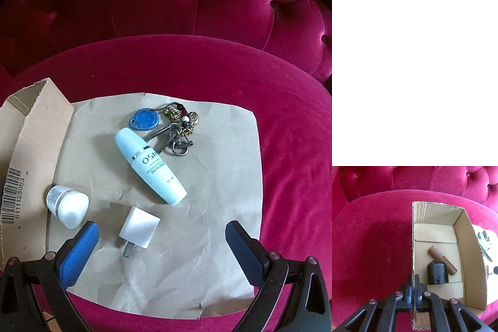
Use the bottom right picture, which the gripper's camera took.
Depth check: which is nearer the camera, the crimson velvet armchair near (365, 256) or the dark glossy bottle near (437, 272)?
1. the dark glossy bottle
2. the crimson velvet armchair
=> 1
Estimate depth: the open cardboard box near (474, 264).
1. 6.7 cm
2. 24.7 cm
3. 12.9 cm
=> 3
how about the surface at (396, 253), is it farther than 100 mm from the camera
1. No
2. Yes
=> 2
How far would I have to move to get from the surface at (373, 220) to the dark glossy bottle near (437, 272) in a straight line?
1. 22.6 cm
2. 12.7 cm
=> 1
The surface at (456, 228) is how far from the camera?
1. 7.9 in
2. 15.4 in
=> 1
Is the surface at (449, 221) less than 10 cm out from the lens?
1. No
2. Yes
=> 1
